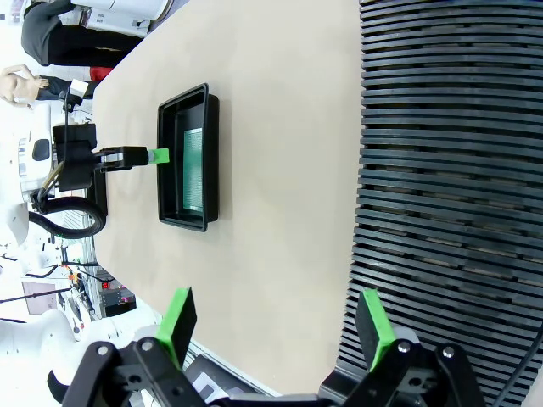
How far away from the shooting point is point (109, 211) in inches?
29.55

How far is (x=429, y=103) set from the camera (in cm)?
18.7

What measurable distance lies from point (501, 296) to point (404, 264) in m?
0.080

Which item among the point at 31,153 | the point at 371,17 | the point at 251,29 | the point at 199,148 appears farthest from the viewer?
the point at 199,148

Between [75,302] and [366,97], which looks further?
[75,302]

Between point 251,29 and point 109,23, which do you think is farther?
point 109,23

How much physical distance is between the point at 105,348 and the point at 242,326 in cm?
32.2

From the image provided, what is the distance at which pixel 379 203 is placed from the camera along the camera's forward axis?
0.221m

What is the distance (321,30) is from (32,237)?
2.863m

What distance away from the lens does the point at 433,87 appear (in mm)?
183

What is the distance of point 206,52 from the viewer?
0.397 metres

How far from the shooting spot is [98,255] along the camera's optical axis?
35.21 inches

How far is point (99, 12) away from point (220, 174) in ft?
9.166

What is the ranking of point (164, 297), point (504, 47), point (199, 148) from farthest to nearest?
point (164, 297) > point (199, 148) > point (504, 47)

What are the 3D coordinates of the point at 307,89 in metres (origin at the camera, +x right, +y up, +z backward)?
(0.036, 0.122, -0.285)

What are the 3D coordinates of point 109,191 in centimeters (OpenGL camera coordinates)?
(-43.3, 5.5, -73.5)

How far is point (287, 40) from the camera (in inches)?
11.60

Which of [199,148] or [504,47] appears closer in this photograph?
[504,47]

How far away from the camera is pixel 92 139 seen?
1.173ft

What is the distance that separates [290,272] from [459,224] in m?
0.187

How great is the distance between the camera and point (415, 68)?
190 mm

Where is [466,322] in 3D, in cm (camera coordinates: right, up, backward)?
(14.3, -8.1, -17.9)

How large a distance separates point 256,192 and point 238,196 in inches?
1.27
